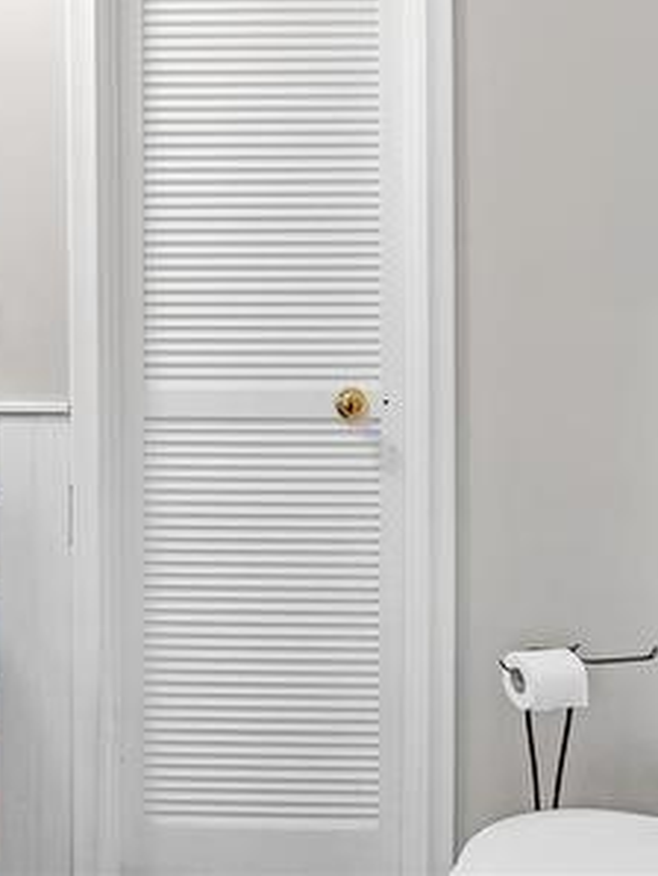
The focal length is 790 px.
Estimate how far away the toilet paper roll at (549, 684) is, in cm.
134.7
